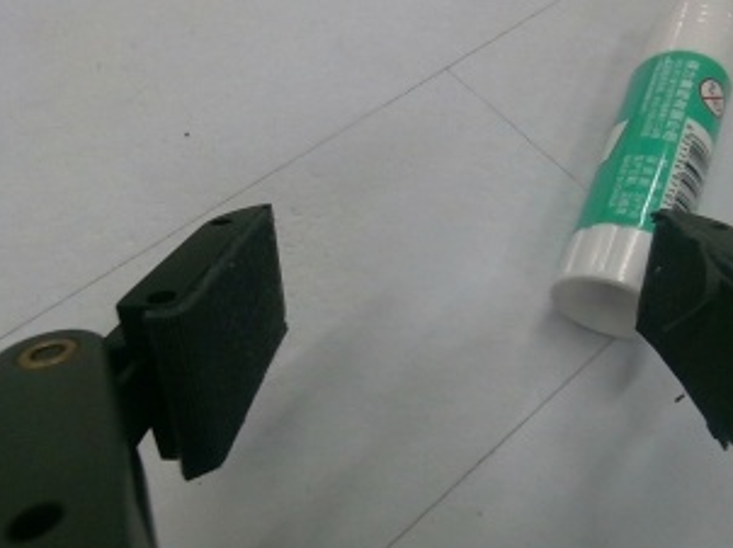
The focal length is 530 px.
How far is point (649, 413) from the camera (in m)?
0.117
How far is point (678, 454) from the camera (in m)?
0.113
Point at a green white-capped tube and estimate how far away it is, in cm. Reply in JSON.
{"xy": [651, 175], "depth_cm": 11.4}
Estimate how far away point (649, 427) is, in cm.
11.5
